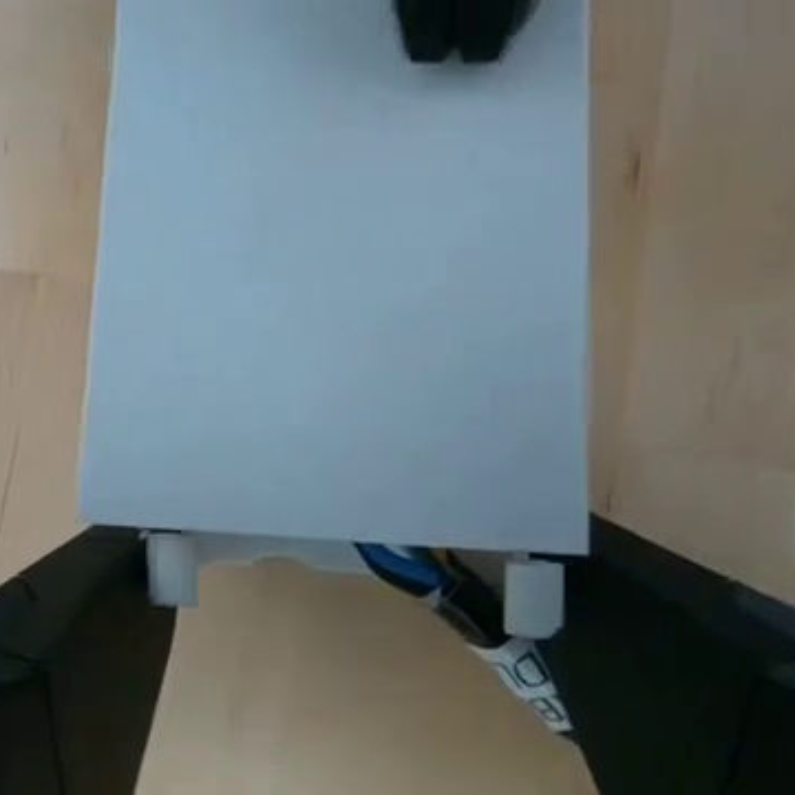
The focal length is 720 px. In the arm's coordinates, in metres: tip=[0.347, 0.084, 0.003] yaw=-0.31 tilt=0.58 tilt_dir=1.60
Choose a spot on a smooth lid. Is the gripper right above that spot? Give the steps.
Smooth lid: pixel (341, 263)
Going straight down, the gripper lands at: (359, 528)
Gap right in the picture ≈ 0.004 m
Gap up in the picture ≈ 0.027 m
Picture right, in the arm's axes = (cos(yaw), sin(yaw)) = (cos(-0.31), sin(-0.31)) = (0.952, -0.305)
Picture up, in the arm's axes = (-sin(yaw), cos(yaw)) = (0.305, 0.952)
Move = gap right * picture right + gap up * picture up = 0.004 * (0.952, -0.305) + 0.027 * (0.305, 0.952) = (0.012, 0.024) m
Goal = tip + move = (0.347, 0.084) + (0.012, 0.024) = (0.359, 0.108) m
Length of the move = sqrt(0.012^2 + 0.024^2) = 0.027 m
Lined up (within 0.02 m)? 0.027 >= 0.02, so no
